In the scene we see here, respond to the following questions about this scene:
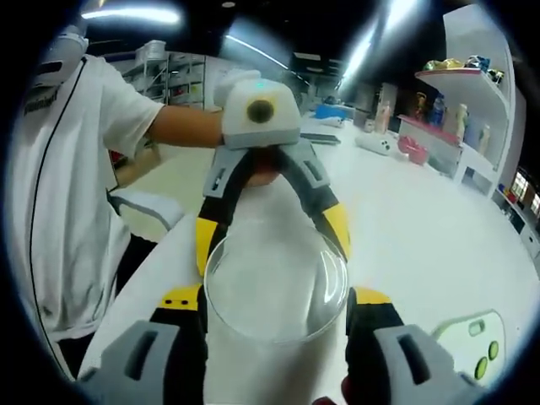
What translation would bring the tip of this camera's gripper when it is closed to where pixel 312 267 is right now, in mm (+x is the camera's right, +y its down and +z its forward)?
(16, -3, 8)

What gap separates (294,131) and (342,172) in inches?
8.07

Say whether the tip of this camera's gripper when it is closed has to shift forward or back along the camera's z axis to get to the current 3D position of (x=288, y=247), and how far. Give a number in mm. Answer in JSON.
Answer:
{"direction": "forward", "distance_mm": 24}

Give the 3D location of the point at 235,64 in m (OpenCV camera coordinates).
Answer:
(-1.432, -4.562, 4.411)

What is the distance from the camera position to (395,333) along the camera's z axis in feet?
0.149

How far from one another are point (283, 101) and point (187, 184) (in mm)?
1867

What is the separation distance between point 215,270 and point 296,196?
157 millimetres

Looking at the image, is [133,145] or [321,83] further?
[321,83]

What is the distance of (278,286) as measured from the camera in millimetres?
122

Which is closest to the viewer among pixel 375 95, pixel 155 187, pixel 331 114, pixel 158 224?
pixel 331 114

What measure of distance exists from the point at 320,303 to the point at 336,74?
669.2 centimetres

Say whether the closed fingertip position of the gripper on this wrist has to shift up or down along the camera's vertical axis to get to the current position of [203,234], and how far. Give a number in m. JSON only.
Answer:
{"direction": "up", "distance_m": 0.030}

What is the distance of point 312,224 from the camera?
0.202 meters

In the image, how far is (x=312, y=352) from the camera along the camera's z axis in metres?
0.090

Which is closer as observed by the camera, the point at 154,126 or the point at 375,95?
the point at 154,126

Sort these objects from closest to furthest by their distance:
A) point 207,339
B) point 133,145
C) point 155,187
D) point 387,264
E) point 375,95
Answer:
point 207,339 → point 387,264 → point 133,145 → point 155,187 → point 375,95

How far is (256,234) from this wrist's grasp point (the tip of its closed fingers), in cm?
5.2

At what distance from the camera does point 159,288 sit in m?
0.115

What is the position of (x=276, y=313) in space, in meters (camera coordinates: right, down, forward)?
(-0.002, 0.075, 0.104)

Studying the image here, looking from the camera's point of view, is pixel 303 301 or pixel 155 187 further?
pixel 155 187

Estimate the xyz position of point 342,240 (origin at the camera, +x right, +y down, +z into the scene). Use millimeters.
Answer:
(51, 30, 135)

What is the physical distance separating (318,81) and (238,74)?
6.561 m

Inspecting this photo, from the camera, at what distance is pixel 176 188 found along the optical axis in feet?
5.358

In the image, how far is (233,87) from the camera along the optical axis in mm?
140

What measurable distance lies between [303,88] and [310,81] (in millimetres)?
386

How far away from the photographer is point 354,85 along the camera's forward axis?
15.512ft

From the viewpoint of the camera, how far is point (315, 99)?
211.02 inches
